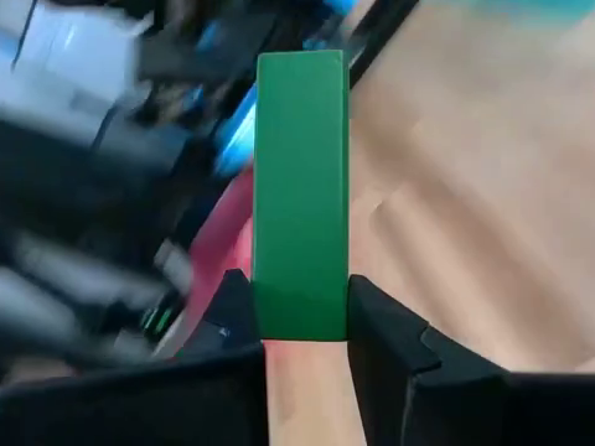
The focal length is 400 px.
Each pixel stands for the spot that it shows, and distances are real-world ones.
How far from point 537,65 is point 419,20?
0.714 feet

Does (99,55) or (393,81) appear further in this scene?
(99,55)

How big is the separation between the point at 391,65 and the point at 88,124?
3402 millimetres

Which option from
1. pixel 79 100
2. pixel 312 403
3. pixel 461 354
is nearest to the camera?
pixel 461 354

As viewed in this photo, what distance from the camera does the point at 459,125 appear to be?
1.251 feet

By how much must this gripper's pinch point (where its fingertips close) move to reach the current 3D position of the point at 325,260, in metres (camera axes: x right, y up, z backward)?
(-0.002, 0.009, 0.010)

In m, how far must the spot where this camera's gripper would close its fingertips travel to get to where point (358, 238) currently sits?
0.334

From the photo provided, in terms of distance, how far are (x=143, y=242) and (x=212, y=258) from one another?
12.0 cm

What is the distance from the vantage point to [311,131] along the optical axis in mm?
102

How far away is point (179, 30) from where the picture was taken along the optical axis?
0.257m

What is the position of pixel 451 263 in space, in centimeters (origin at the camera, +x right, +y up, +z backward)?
(12.6, -3.3, -33.0)

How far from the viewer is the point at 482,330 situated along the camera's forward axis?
11.29 inches

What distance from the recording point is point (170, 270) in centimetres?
68.6

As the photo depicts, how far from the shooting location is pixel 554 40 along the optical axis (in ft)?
1.084

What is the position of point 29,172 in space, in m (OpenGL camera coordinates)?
(-1.680, 0.314, -2.457)

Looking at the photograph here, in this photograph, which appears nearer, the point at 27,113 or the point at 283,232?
the point at 283,232

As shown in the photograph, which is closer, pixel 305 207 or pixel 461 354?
pixel 461 354

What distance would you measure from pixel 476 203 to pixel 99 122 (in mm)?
3565

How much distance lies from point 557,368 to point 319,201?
0.737 feet

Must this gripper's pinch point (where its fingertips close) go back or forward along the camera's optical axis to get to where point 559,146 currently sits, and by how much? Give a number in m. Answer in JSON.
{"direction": "forward", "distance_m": 0.183}

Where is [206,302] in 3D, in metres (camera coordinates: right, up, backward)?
(-0.144, -0.126, -0.631)

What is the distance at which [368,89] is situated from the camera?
1.785ft

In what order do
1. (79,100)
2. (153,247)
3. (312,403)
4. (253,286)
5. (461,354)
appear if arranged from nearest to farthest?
(461,354)
(253,286)
(312,403)
(153,247)
(79,100)

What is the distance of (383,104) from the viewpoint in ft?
1.647

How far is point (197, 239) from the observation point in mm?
686

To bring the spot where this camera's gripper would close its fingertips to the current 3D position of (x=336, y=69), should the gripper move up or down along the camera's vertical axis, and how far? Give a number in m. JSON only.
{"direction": "up", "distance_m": 0.058}
